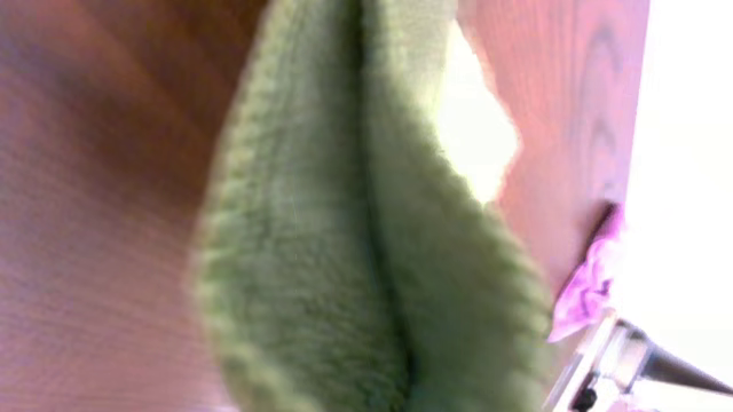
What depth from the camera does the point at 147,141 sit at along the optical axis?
0.099m

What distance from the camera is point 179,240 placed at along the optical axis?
115mm

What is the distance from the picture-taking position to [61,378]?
0.107 metres

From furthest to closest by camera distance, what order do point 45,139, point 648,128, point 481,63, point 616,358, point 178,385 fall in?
point 616,358
point 648,128
point 481,63
point 178,385
point 45,139

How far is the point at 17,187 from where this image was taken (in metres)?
0.084

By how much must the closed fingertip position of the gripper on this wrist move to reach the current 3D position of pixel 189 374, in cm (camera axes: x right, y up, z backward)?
(-6.6, -2.9, -4.3)

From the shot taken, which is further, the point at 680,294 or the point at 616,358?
the point at 616,358

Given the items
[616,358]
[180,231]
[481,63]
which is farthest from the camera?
[616,358]

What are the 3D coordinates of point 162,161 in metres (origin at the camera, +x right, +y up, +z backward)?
(-0.058, 0.013, -0.103)

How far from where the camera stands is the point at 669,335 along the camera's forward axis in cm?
102.9

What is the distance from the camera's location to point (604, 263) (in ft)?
1.719

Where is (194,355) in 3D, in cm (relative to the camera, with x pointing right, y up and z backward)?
(-6.4, -5.5, -13.6)

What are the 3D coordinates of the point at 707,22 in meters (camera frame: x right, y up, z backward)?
(0.316, 0.173, -0.345)

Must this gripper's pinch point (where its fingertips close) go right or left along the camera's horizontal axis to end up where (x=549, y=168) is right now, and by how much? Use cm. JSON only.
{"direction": "right", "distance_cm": 15.0}

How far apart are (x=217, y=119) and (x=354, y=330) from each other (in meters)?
0.072

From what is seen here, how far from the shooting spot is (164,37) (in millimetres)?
92

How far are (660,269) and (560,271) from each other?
476mm

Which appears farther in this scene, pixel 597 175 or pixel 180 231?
pixel 597 175

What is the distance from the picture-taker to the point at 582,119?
1.030 feet

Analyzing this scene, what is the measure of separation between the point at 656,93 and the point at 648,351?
1019 mm

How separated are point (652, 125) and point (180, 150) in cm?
57.1

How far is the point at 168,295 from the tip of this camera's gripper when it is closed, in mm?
69

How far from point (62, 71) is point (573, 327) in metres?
0.650

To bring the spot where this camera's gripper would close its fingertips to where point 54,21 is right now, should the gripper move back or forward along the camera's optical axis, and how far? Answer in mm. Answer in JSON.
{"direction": "back", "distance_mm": 17}

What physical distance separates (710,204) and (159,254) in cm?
70.3

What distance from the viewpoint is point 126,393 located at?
0.405ft

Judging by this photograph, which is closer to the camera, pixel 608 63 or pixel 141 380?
pixel 141 380
